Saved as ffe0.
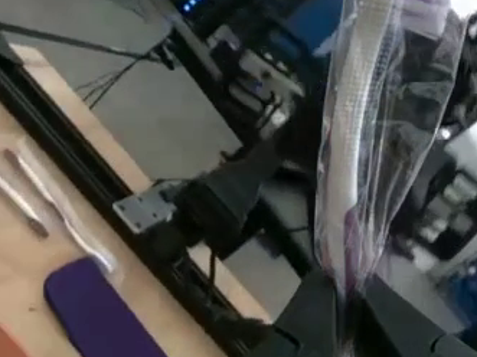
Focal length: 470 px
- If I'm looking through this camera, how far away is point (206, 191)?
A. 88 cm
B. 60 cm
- B
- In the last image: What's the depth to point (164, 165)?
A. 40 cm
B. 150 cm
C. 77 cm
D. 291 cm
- D
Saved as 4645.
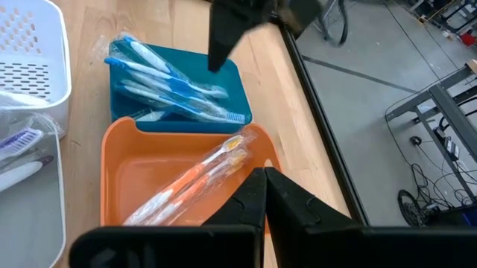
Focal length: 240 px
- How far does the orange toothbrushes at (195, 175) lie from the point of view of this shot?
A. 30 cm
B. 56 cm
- A
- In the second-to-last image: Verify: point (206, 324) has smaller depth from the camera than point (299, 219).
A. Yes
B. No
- A
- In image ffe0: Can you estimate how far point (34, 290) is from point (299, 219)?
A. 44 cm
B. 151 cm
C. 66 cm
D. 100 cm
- C
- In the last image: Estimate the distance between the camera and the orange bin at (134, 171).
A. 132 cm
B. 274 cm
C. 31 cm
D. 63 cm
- C
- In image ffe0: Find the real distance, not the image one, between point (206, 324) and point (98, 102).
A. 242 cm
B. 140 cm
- A
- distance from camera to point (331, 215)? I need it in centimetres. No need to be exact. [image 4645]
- 6 cm.
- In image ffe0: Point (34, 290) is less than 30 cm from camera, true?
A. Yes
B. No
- B
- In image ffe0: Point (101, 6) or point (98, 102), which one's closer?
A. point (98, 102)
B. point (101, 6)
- A
